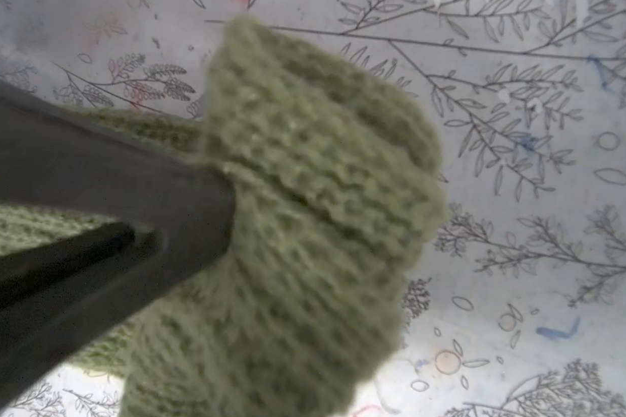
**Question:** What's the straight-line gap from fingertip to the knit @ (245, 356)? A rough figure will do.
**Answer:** Right now, the knit @ (245, 356) is 4 centimetres from the gripper tips.

